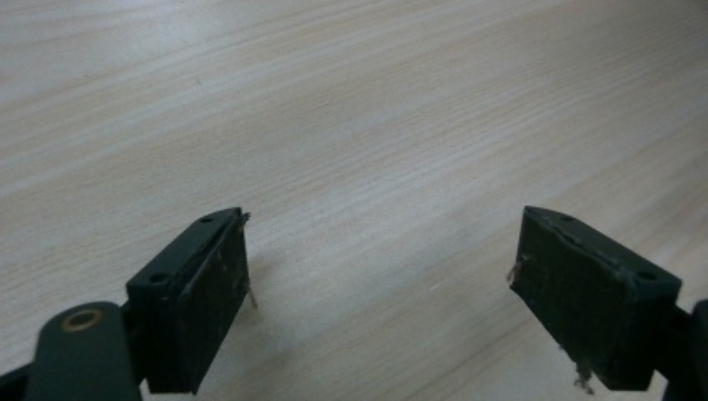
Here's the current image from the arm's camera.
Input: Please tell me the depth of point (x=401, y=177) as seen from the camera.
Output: 148 mm
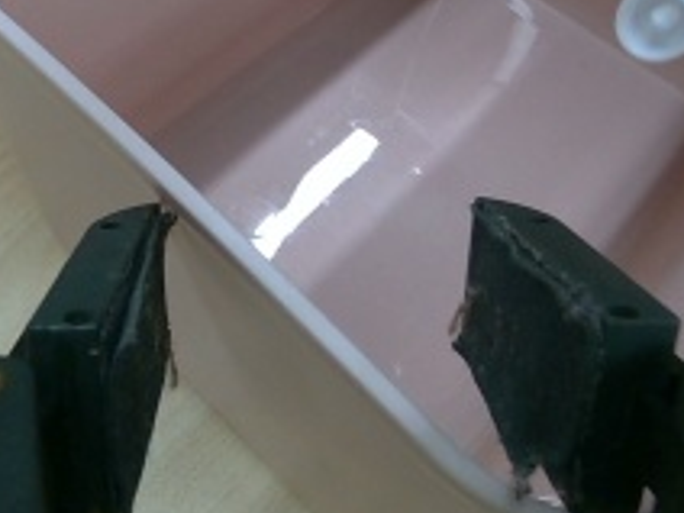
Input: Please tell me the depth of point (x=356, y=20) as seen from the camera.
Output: 263 mm
